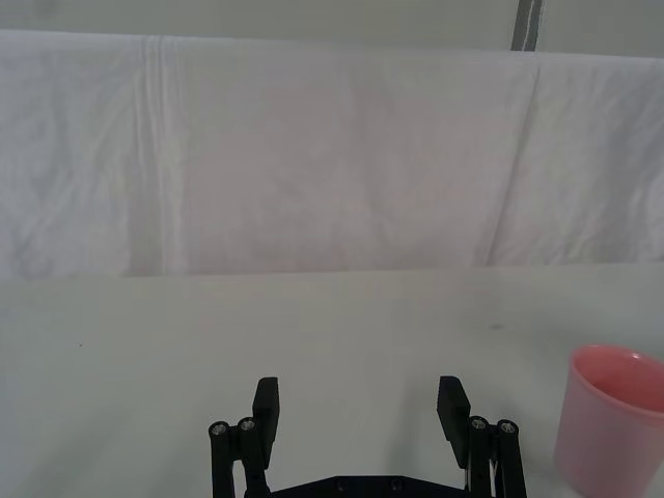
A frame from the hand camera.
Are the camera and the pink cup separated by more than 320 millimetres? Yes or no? No.
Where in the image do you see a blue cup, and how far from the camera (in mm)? I can't find the blue cup in this picture.
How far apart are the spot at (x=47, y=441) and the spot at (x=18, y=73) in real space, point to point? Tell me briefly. They're about 416 millimetres apart.
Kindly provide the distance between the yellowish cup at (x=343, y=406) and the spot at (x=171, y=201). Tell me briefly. I can't tell, because I don't see any yellowish cup.
